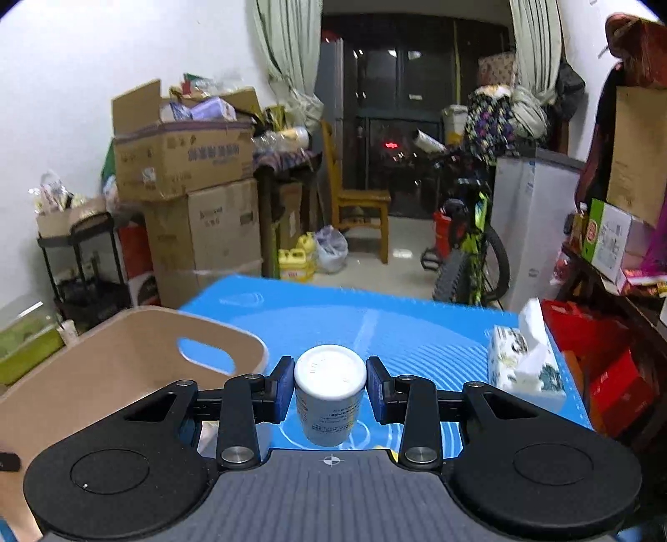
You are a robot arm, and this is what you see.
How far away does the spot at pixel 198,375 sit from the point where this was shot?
12.3 in

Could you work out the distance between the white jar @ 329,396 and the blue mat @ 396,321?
16.1 in

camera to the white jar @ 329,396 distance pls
4.6 in

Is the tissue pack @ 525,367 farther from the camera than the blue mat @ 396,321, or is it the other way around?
the blue mat

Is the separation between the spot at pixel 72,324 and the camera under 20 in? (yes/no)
no

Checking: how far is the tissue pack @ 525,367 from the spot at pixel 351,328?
11.0 in

